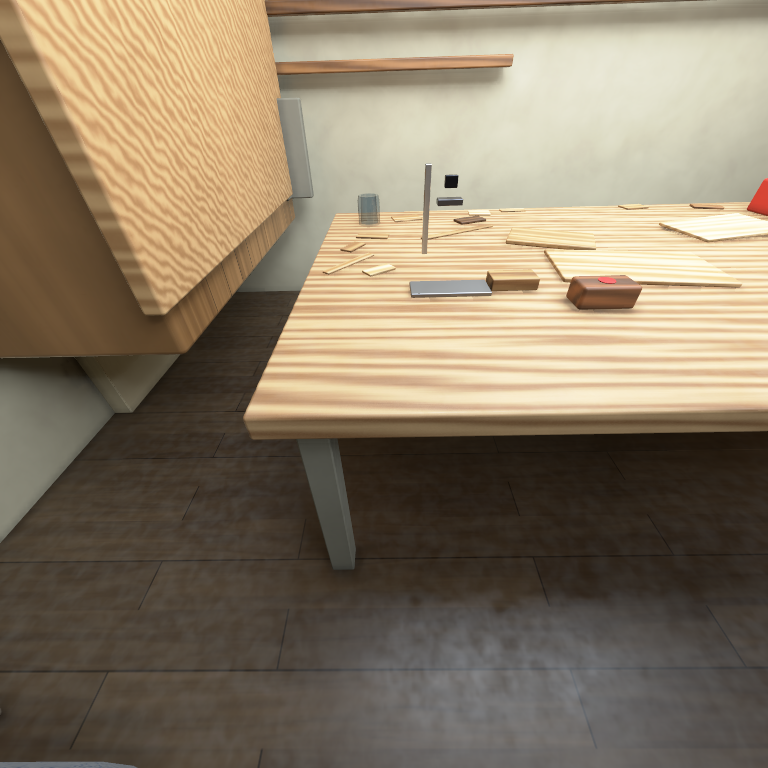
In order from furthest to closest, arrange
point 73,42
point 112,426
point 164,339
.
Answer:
1. point 112,426
2. point 164,339
3. point 73,42

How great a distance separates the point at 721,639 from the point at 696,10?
9.358ft

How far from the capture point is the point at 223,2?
1.233 metres

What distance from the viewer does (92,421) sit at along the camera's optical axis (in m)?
1.535

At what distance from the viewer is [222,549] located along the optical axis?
1.130 m

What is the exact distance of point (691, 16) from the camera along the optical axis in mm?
1776

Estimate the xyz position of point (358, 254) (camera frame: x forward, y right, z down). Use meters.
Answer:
(1.219, -0.092, -0.465)

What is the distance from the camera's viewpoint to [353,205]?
92.19 inches

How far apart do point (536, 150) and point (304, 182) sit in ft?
4.823

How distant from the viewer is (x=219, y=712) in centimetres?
82.3

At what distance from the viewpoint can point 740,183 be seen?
2.256 m

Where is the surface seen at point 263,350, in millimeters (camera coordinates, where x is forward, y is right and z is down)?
(2064, -733, -204)

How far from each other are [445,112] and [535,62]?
20.59 inches

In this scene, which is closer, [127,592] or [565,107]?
[127,592]

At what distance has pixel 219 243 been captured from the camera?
117.0cm

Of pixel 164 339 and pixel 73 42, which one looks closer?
pixel 73 42

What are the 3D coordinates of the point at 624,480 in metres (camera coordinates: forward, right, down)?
(1.295, 0.918, 0.368)

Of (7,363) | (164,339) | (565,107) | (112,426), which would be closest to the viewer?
(164,339)

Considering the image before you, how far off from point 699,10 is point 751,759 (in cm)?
306.1

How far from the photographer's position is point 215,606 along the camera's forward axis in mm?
1000

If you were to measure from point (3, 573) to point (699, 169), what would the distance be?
3996 millimetres

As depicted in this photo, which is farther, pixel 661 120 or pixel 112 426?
pixel 661 120

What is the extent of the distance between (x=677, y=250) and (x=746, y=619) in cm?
113.5
